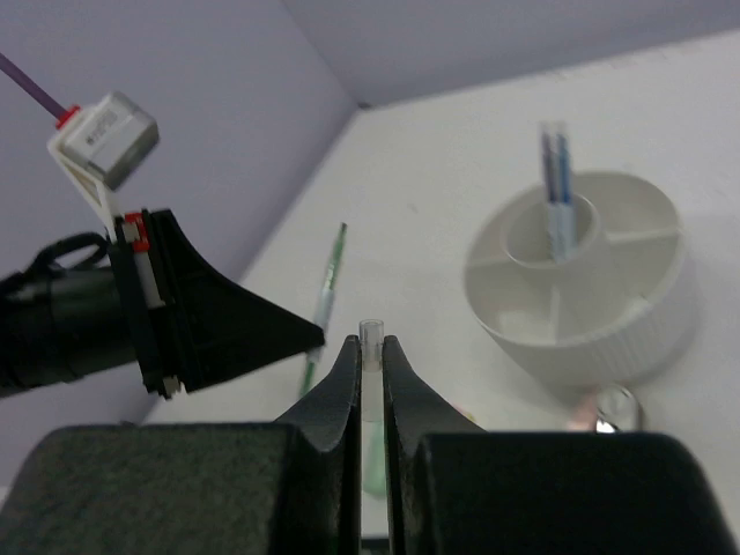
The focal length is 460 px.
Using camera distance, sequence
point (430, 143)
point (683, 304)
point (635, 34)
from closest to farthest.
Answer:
point (683, 304) < point (635, 34) < point (430, 143)

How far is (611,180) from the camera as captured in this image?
0.327 meters

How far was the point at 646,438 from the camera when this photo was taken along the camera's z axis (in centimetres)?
3.4

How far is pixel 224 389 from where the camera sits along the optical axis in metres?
0.626

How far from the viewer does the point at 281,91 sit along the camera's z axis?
0.840 metres

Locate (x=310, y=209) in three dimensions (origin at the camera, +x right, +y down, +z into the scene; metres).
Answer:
(-0.119, -0.130, 0.789)

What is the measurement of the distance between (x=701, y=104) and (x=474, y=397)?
0.360 m

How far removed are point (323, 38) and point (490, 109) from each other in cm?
38.3

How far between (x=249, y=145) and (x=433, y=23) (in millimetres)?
369

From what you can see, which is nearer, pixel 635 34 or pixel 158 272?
pixel 158 272

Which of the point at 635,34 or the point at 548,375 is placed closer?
the point at 548,375

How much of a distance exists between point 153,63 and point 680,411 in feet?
2.610

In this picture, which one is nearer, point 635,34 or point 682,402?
point 682,402

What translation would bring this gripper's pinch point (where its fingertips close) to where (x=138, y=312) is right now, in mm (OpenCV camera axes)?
(-116, -4, 71)

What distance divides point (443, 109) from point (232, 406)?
0.543 m

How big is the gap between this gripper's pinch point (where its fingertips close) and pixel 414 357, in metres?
0.321

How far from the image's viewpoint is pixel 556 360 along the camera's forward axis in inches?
11.45

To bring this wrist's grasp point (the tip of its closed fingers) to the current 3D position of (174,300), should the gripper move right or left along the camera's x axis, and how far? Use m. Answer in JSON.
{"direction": "left", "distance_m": 0.105}

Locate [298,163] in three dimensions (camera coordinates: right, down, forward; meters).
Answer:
(-0.156, -0.235, 0.883)

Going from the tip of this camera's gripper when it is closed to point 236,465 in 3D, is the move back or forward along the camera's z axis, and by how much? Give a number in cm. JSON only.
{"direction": "back", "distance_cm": 11.7}

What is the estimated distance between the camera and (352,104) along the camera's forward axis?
3.118ft

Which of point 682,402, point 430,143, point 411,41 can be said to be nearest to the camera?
point 682,402

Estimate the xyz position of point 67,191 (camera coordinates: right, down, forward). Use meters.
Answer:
(-0.442, -0.132, 0.637)

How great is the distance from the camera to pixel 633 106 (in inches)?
19.22

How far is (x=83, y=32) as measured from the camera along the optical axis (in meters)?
0.626

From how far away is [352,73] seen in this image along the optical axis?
0.874 meters
